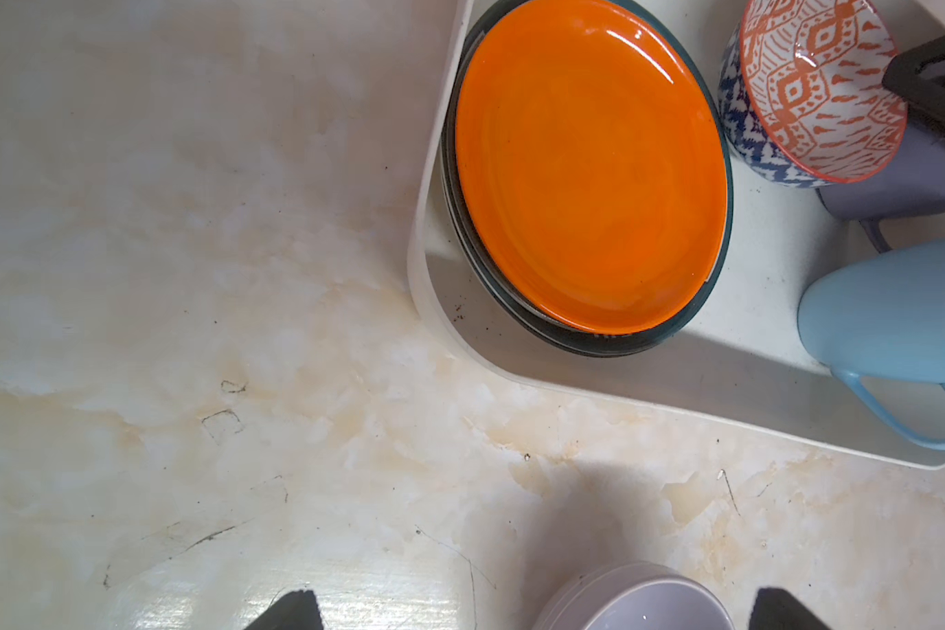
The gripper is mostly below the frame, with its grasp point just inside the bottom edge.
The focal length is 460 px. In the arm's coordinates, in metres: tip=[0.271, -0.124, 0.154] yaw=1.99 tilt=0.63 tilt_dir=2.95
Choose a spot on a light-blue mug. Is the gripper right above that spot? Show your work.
Light-blue mug: at (933, 312)
Going straight down, the gripper lands at: (408, 485)
Gap right in the image ≈ 0.266 m
Gap up in the image ≈ 0.079 m
Image right, in the arm's axes = (cos(yaw), sin(yaw)) = (cos(1.99), sin(1.99)) = (-0.407, 0.913)
Image up, in the arm's axes = (-sin(yaw), cos(yaw)) = (-0.913, -0.407)
Move = gap right * image right + gap up * image up = 0.266 * (-0.407, 0.913) + 0.079 * (-0.913, -0.407) = (-0.180, 0.211) m
Goal = tip + move = (0.271, -0.124) + (-0.180, 0.211) = (0.091, 0.087) m
Distance to move = sqrt((-0.180)^2 + 0.211^2) = 0.277 m
Lined up (within 0.02 m)? 0.277 >= 0.02, so no
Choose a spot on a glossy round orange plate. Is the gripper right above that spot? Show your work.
Glossy round orange plate: at (590, 149)
Going straight down, the gripper lands at: (408, 485)
Gap right in the image ≈ 0.084 m
Gap up in the image ≈ 0.155 m
Image right, in the arm's axes = (cos(yaw), sin(yaw)) = (cos(1.99), sin(1.99)) = (-0.407, 0.913)
Image up, in the arm's axes = (-sin(yaw), cos(yaw)) = (-0.913, -0.407)
Move = gap right * image right + gap up * image up = 0.084 * (-0.407, 0.913) + 0.155 * (-0.913, -0.407) = (-0.176, 0.014) m
Goal = tip + move = (0.271, -0.124) + (-0.176, 0.014) = (0.095, -0.110) m
Distance to move = sqrt((-0.176)^2 + 0.014^2) = 0.177 m
Lined up (within 0.02 m)? 0.177 >= 0.02, so no
